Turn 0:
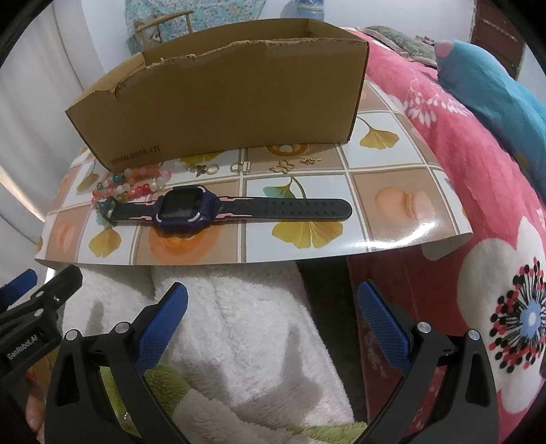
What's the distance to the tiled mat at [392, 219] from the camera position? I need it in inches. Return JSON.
{"result_in": 5.8}
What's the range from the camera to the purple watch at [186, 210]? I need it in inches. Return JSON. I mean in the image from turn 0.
{"result_in": 6.0}
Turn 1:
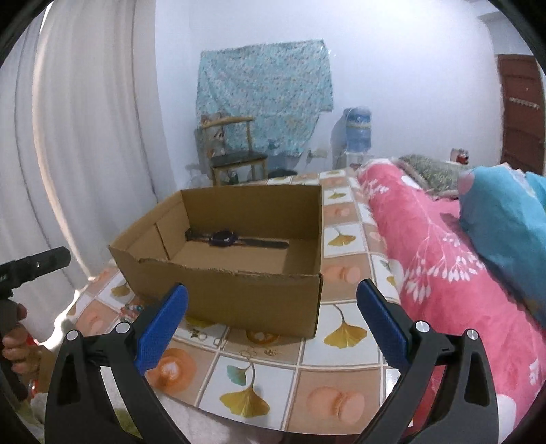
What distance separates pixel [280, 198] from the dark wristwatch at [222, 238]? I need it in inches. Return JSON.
{"result_in": 5.6}
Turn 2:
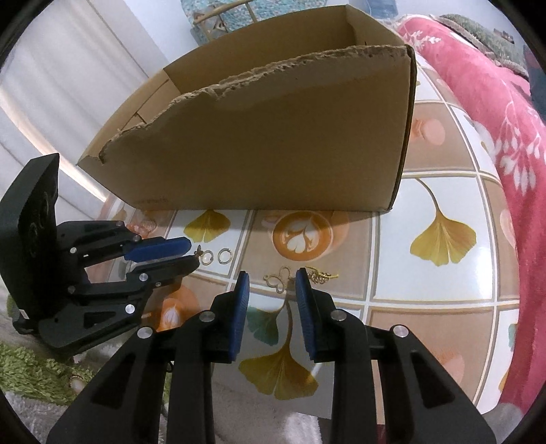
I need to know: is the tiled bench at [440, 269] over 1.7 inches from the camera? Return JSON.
{"result": true}
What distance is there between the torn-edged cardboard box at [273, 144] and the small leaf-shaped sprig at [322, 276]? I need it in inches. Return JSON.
{"result_in": 3.4}
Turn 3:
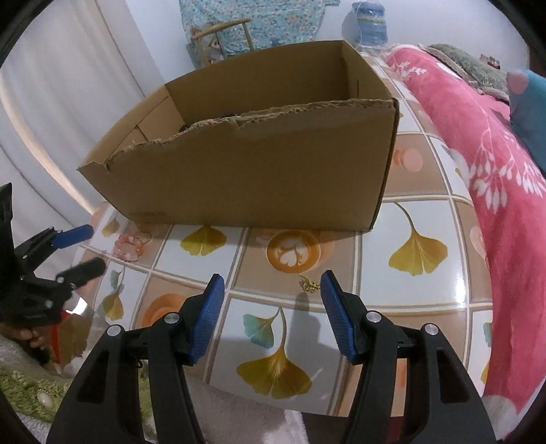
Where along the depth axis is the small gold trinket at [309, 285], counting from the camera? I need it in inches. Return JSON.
{"result_in": 5.9}
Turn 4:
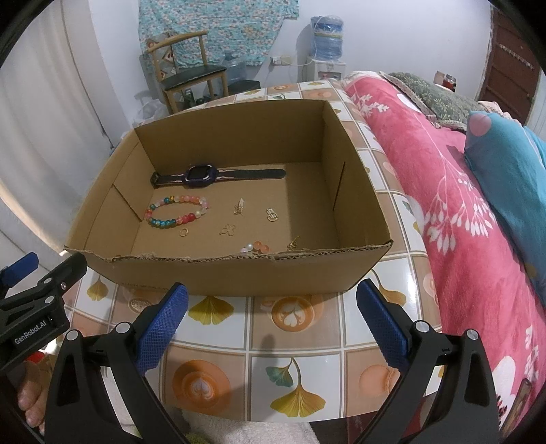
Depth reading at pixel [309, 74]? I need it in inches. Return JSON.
{"result_in": 53.6}
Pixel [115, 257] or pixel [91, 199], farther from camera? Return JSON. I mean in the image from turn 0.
{"result": "pixel [91, 199]"}
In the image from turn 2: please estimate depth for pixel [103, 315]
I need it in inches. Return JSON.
{"result_in": 3.7}
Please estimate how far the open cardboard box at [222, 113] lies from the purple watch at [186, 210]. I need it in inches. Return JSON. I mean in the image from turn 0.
{"result_in": 3.5}
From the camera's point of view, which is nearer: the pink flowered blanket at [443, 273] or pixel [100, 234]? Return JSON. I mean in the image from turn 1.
{"result": "pink flowered blanket at [443, 273]"}
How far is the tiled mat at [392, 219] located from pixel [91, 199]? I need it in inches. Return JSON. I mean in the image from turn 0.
{"result_in": 11.9}
